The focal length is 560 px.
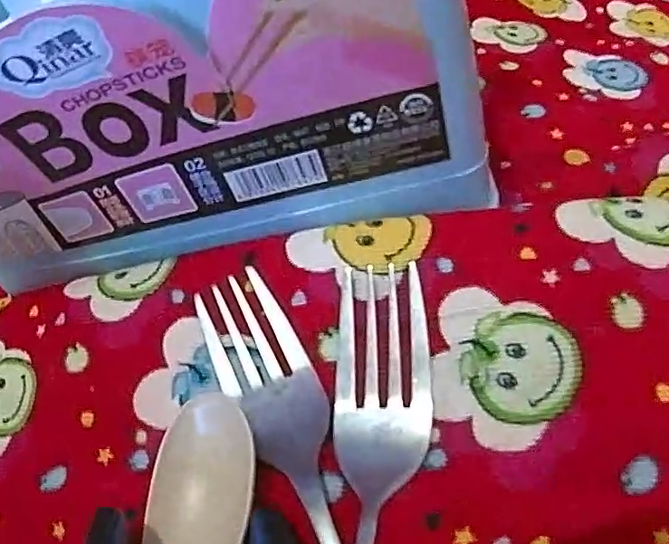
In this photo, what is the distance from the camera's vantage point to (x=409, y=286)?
0.451 feet

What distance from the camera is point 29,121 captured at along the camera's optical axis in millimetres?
126

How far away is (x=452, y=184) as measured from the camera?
0.156 meters

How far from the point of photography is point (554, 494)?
10.4cm

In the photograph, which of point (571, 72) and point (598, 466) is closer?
point (598, 466)

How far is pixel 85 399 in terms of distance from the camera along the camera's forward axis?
14.0 cm

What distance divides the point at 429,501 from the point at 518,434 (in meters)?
0.024

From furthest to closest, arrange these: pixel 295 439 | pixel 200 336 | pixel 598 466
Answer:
pixel 200 336
pixel 295 439
pixel 598 466

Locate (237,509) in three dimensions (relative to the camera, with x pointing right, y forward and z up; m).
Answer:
(-0.020, 0.112, -0.051)

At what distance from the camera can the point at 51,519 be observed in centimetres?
12.2

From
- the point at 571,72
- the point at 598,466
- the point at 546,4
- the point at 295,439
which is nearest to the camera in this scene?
the point at 598,466

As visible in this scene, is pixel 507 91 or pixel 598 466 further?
pixel 507 91

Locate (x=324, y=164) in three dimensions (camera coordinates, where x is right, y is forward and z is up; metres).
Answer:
(-0.002, 0.148, 0.029)

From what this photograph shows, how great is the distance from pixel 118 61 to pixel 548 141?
5.65 inches

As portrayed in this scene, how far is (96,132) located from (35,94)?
0.063 ft

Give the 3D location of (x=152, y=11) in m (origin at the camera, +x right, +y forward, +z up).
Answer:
(-0.036, 0.110, 0.060)

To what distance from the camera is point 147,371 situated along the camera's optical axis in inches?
5.60

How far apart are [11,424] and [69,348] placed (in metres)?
0.030

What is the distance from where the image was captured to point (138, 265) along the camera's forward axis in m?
0.169

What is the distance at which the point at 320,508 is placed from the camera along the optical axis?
11.2cm

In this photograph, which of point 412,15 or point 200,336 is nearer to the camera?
point 412,15

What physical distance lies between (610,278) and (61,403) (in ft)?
0.498

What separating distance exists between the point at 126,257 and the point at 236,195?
46 mm
